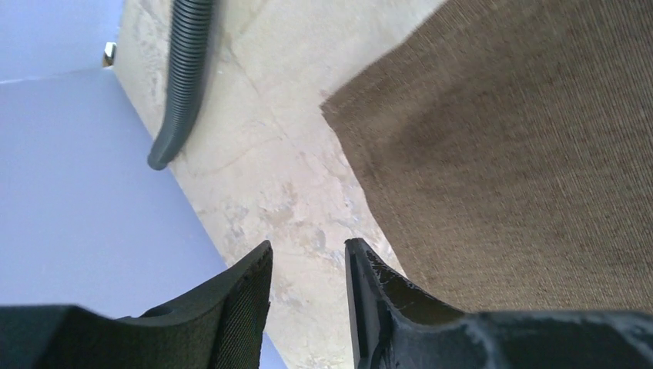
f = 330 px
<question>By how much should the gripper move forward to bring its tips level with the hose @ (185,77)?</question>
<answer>5.5 in</answer>
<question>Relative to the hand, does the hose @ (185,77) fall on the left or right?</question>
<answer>Left</answer>
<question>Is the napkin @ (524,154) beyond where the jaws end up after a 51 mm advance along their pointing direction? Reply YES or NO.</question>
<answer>NO</answer>
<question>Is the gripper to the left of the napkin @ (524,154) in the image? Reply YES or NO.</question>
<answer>YES</answer>
